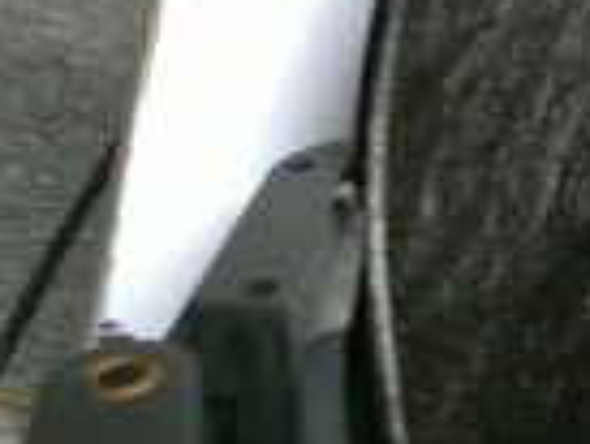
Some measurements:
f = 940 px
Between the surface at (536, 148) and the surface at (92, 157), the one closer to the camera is the surface at (536, 148).
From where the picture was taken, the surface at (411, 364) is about 0.088 m away.
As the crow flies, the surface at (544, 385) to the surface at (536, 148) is 0.025 m.
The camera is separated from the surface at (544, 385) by 0.093 m.
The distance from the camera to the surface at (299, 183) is 0.089 m.
